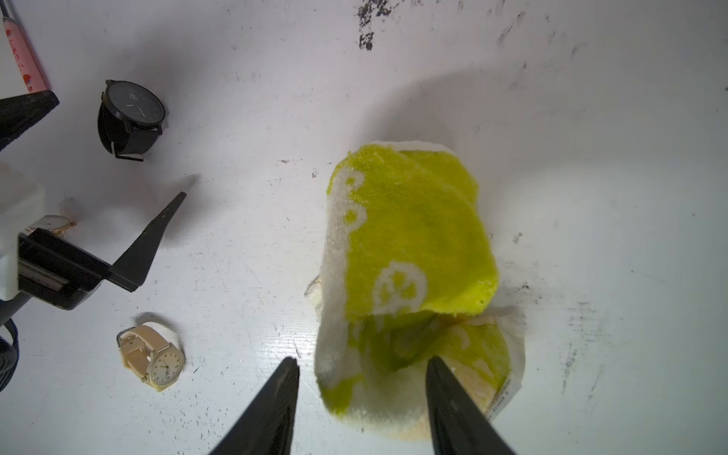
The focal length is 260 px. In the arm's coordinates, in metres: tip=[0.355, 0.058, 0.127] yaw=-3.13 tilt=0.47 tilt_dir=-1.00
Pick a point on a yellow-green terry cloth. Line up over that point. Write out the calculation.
Yellow-green terry cloth: pixel (400, 292)
Where the gripper would land: (363, 370)
Gap right in the picture ≈ 0.012 m
Gap up in the picture ≈ 0.026 m
Picture right, in the arm's axes = (cos(yaw), sin(yaw)) = (cos(-3.13), sin(-3.13)) = (-1.000, -0.012)
Picture up, in the arm's axes = (-sin(yaw), cos(yaw)) = (0.012, -1.000)
Move = gap right × picture right + gap up × picture up = 0.012 × (-1.000, -0.012) + 0.026 × (0.012, -1.000) = (-0.012, -0.026) m
New position = tip + move = (0.355, 0.058) + (-0.012, -0.026) = (0.343, 0.032) m
Length of the move = √((-0.012)² + (-0.026)²) = 0.029 m
Lined up before the move (within 0.02 m)? 0.029 ≥ 0.02, so no
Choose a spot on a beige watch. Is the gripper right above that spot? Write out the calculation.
Beige watch: pixel (152, 357)
Where the gripper would land: (363, 370)
Gap right in the picture ≈ -0.231 m
Gap up in the picture ≈ -0.079 m, after correcting for the viewing angle (in raw pixels, the point is above the landing spot)
Picture right, in the arm's axes = (cos(yaw), sin(yaw)) = (cos(-3.13), sin(-3.13)) = (-1.000, -0.012)
Picture up, in the arm's axes = (-sin(yaw), cos(yaw)) = (0.012, -1.000)
Move = gap right × picture right + gap up × picture up = -0.231 × (-1.000, -0.012) + (-0.079) × (0.012, -1.000) = (0.230, 0.082) m
New position = tip + move = (0.355, 0.058) + (0.230, 0.082) = (0.585, 0.140) m
Length of the move = √(0.230² + 0.082²) = 0.244 m
Lined up (within 0.02 m)? 0.244 ≥ 0.02, so no
